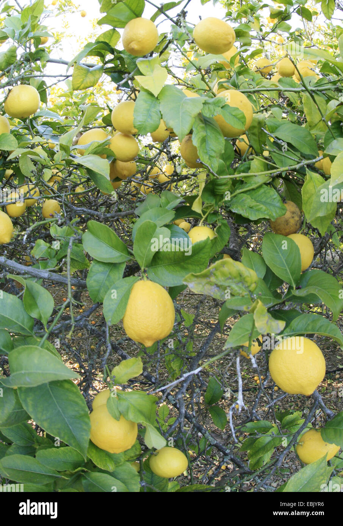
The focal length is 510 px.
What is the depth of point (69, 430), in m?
0.579
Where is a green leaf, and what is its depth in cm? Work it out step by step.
Pixel: (59, 412)
Edges: (20, 387), (88, 441)
Size in the image = sqrt((88 - 20)^2 + (441 - 387)^2) = 87 px
True size ≈ 10.0 cm
Distance = focal length * true size / size in the image = 510 * 10.0 / 87 = 58.6 cm
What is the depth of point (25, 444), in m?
0.720
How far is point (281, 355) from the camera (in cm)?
64.2
